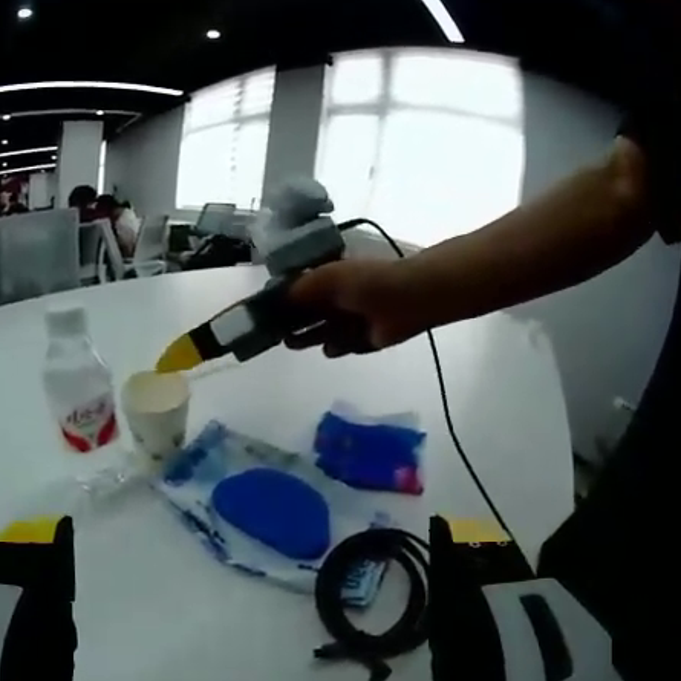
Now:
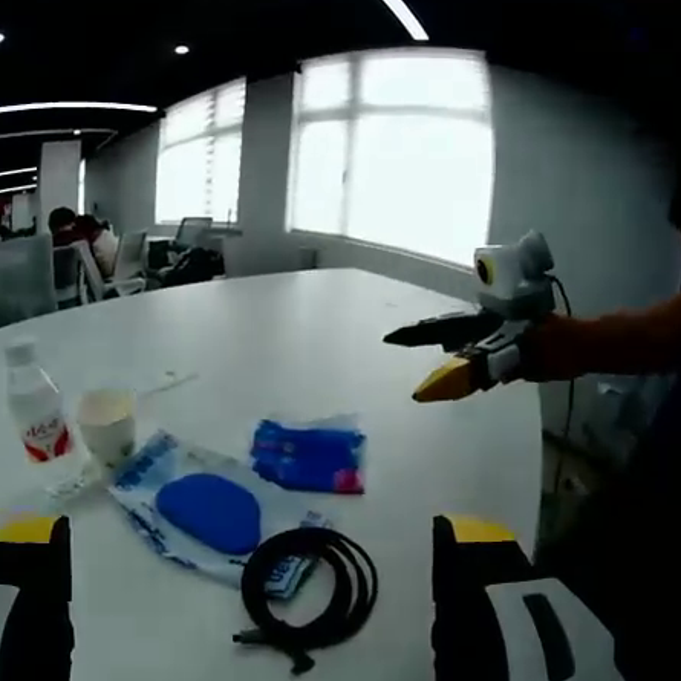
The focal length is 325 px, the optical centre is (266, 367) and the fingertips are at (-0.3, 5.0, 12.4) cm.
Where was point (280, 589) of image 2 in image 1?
[359, 596]
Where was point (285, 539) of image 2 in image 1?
[358, 542]
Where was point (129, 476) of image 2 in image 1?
[180, 470]
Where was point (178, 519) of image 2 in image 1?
[239, 520]
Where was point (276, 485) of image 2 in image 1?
[342, 484]
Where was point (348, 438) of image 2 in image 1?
[410, 435]
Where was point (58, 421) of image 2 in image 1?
[106, 406]
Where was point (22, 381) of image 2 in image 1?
[65, 356]
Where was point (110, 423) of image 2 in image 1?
[166, 409]
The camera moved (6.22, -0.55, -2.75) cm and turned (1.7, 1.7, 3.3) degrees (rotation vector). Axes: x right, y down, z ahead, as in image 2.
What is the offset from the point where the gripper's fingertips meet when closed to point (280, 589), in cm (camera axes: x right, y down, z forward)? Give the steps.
In image 1: (359, 596)
Lens distortion: too large to triangulate
Depth by eye ≈ 22.0 cm
Right of the camera ≈ 1.2 cm
Down from the camera ≈ 18.0 cm
From the fingertips = (right, down, depth) − fingertips = (1.2, 18.0, 22.0) − (-0.3, 5.0, 12.4) = (1.5, 13.0, 9.6) cm
If I closed now, would that point be between the fingertips? no
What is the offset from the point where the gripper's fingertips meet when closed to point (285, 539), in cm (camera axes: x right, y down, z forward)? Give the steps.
In image 1: (358, 542)
Lens distortion: too large to triangulate
Depth by eye ≈ 26.0 cm
Right of the camera ≈ 1.7 cm
Down from the camera ≈ 15.2 cm
From the fingertips = (right, down, depth) − fingertips = (1.7, 15.2, 26.0) − (-0.3, 5.0, 12.4) = (2.0, 10.2, 13.6) cm
If I closed now, would that point be between the fingertips? no
